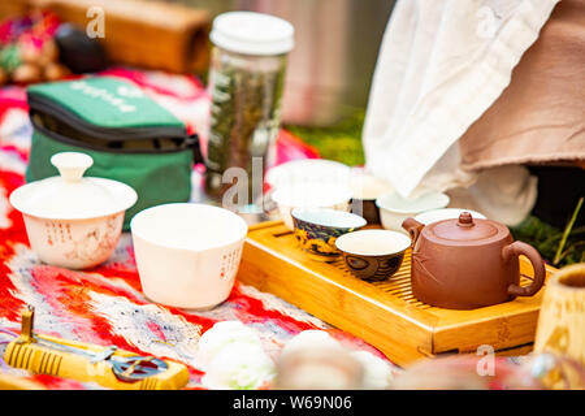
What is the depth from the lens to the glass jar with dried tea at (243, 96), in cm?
135.8
